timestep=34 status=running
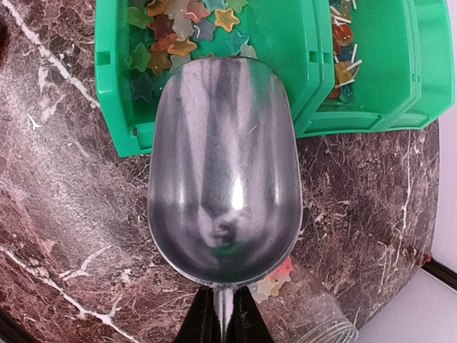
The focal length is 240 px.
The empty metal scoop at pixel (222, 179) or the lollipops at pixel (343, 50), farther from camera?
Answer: the lollipops
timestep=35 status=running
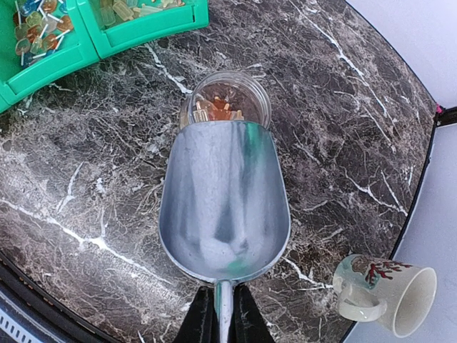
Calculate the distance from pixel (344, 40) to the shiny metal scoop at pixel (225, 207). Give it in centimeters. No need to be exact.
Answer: 42 centimetres
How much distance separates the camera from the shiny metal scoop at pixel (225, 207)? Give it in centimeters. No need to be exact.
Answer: 10 centimetres
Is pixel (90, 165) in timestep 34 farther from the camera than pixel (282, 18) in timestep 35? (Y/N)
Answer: N
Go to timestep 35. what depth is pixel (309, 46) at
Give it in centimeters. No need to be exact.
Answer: 34 centimetres
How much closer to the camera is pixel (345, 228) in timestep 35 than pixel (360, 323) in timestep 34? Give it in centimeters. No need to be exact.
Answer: 7 centimetres
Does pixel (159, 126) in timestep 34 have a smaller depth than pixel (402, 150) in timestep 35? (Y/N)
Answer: Y
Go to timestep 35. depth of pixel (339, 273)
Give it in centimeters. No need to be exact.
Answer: 32 centimetres
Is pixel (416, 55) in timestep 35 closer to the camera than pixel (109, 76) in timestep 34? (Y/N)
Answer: N
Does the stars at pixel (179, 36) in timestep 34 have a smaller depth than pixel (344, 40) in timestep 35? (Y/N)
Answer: Y
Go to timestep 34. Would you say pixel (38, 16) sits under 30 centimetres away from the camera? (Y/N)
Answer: Y
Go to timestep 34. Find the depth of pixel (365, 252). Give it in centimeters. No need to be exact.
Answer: 32 centimetres
